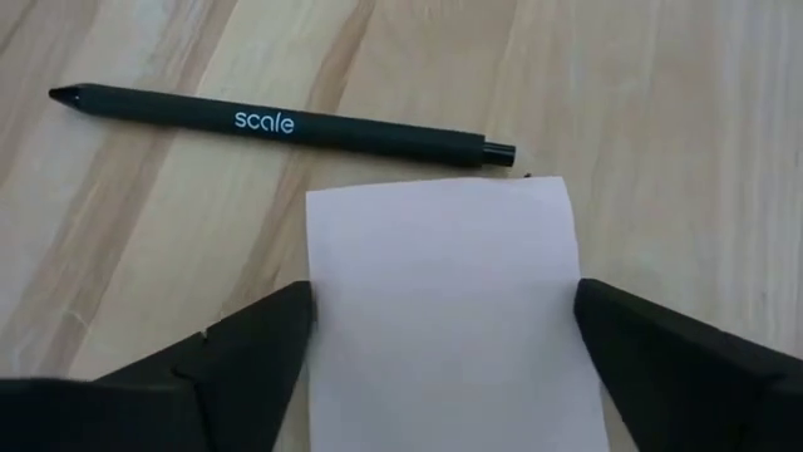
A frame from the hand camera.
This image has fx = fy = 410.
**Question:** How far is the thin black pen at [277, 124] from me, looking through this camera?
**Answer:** 0.110 m.

